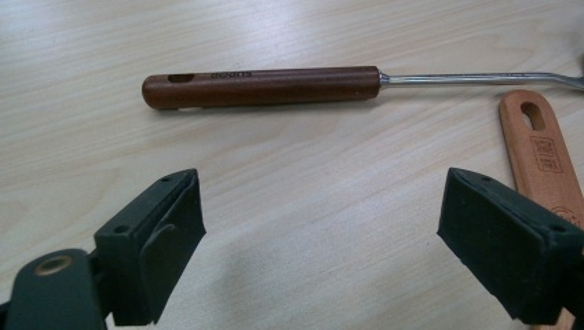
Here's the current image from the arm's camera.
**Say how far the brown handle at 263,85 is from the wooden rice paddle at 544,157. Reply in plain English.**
The distance from the brown handle at 263,85 to the wooden rice paddle at 544,157 is 5.7 inches.

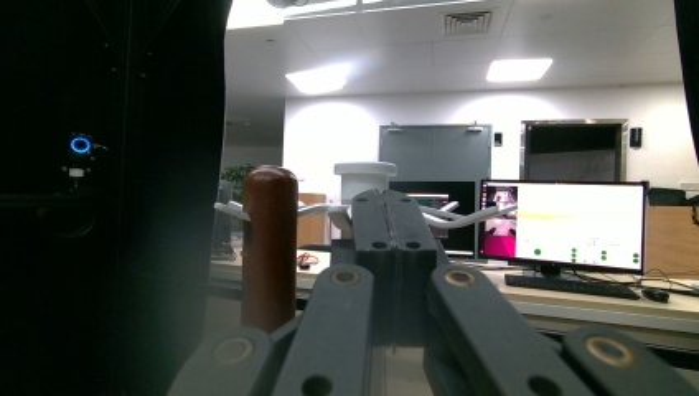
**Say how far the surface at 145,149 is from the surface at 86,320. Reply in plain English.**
The distance from the surface at 145,149 to the surface at 86,320 is 26.1 inches.

